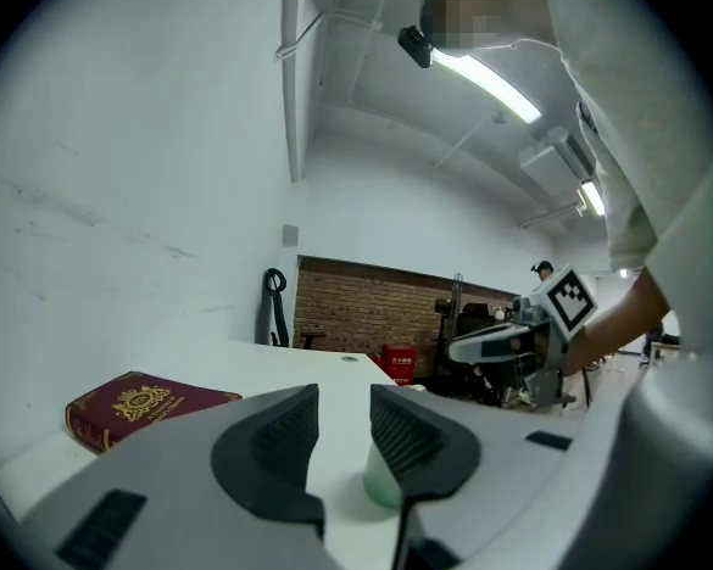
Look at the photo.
Prompt: What is the direct line distance between the spot at pixel (279,275) and the spot at pixel (433,139)? [m]
Response: 2.61 m

Prompt: Determine whether the spot at pixel (433,139) is positioned farther from the camera than the spot at pixel (413,166).
Response: No

Prompt: which is deeper the spot at pixel (436,284) or the spot at pixel (279,275)
Response: The spot at pixel (436,284)

